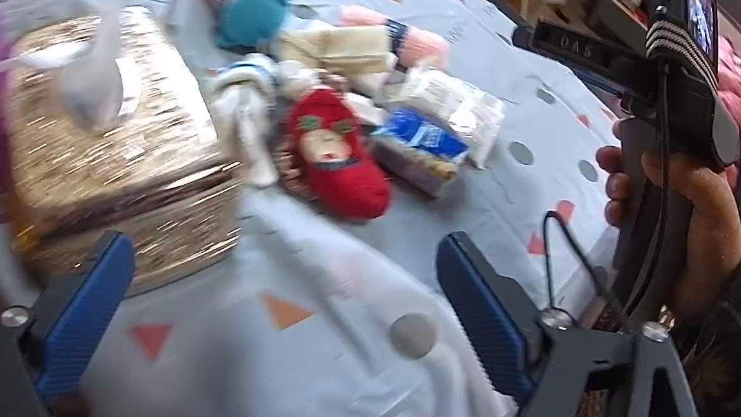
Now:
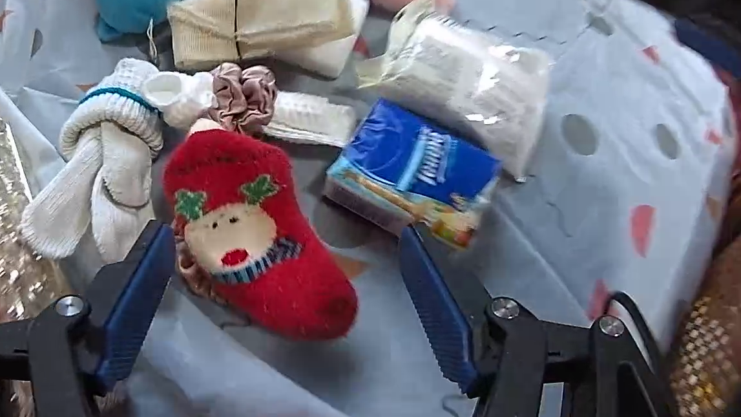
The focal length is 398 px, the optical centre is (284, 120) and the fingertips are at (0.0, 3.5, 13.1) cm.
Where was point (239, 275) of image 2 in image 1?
[329, 165]
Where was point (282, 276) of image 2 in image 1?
[352, 173]
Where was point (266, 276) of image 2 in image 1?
[343, 171]
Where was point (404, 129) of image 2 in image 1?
[416, 119]
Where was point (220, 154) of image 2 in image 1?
[328, 102]
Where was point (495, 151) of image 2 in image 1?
[465, 143]
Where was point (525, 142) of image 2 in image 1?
[484, 144]
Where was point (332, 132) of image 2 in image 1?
[373, 118]
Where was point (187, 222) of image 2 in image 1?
[304, 132]
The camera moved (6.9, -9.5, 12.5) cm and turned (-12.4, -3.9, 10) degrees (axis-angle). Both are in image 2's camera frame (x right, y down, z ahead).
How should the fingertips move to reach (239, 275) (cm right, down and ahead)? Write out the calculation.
Same point in image 1: (329, 165)
Lens distortion: small
Without the rotation = (329, 165) rotated by (12.4, 3.9, -10) degrees = (356, 68)
Shift in y = 68 - 275 = -207 px
Pixels from centre = 68 - 120 = -52 px
Depth = (focal length * move down - pixels from centre * move ahead) / shift = (398 * (-9.5) - (-52) * 12.5) / (-207) = (-3781 - (-650)) / (-207) = -3131 / (-207) = 15.1 cm
Right of the camera ≈ -1.8 cm
Down from the camera ≈ 6.2 cm
Offset = (right, down, depth) - fingertips = (-1.8, 6.2, 15.1) - (0.0, 3.5, 13.1) = (-1.8, 2.7, 2.0) cm
Between the fingers? no
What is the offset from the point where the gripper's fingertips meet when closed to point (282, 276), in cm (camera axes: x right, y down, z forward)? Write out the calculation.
Same point in image 1: (352, 173)
Lens distortion: small
Without the rotation = (352, 173) rotated by (12.4, 3.9, -10) degrees = (381, 72)
Shift in y = 72 - 276 = -204 px
Pixels from centre = 72 - 120 = -48 px
Depth = (focal length * move down - pixels from centre * move ahead) / shift = (398 * (-9.5) - (-48) * 12.5) / (-204) = (-3781 - (-600)) / (-204) = -3181 / (-204) = 15.6 cm
Right of the camera ≈ -0.1 cm
Down from the camera ≈ 6.5 cm
Offset = (right, down, depth) - fingertips = (-0.1, 6.5, 15.6) - (0.0, 3.5, 13.1) = (-0.1, 3.0, 2.5) cm
Between the fingers? no
